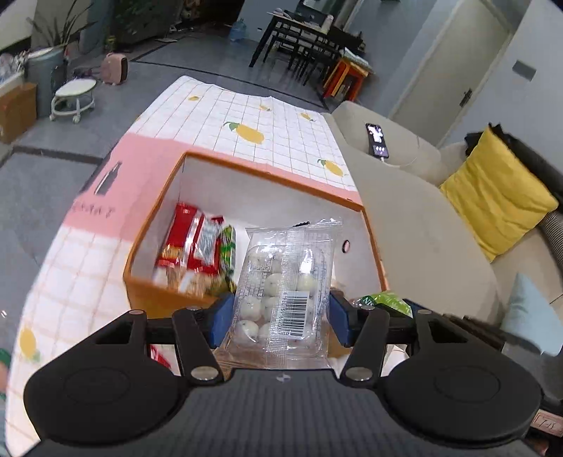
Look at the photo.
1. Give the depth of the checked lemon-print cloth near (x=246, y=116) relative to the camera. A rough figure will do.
723 mm, roughly.
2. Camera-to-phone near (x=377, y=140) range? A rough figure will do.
It's about 923 mm away.
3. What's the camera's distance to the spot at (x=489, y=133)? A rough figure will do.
Roughly 760 mm from the viewpoint.
